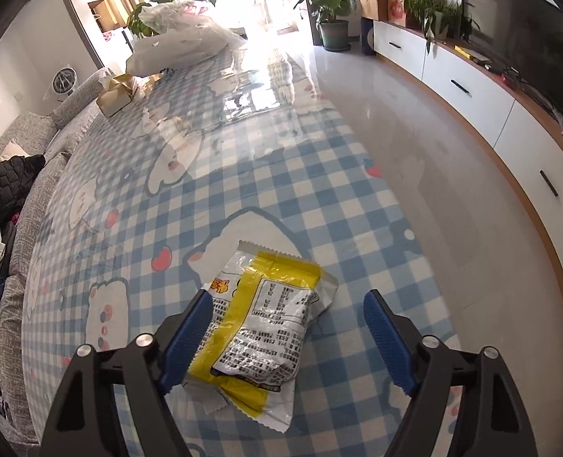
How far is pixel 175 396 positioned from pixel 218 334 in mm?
76

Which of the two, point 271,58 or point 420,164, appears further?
point 420,164

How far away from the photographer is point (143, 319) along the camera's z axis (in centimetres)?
15.5

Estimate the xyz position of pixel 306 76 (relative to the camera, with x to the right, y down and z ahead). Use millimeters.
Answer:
(35, -224, 289)

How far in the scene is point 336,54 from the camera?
143.4cm

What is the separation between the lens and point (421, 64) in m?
0.856

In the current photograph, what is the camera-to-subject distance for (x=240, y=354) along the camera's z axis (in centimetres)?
10.0

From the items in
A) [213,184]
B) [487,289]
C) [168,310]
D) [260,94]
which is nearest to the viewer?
[168,310]

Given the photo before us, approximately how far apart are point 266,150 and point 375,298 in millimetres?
169

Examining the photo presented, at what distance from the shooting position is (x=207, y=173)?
0.715 feet

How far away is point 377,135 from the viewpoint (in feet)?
2.967

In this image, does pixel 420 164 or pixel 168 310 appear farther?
pixel 420 164

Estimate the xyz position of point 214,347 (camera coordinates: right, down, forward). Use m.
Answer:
(-0.035, 0.060, 0.105)

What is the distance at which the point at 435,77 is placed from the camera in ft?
2.649

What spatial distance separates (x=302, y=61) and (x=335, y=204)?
179.7 cm

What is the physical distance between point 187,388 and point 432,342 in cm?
14.5

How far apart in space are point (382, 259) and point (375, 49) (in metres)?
1.790

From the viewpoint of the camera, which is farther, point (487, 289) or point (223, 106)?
point (487, 289)

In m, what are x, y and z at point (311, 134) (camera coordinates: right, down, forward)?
(0.029, -0.093, 0.216)

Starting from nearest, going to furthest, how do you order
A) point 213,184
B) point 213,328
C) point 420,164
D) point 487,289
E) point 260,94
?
point 213,328, point 213,184, point 260,94, point 487,289, point 420,164

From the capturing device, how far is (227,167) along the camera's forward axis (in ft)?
0.708

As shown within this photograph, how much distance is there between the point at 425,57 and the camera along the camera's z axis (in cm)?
78.9
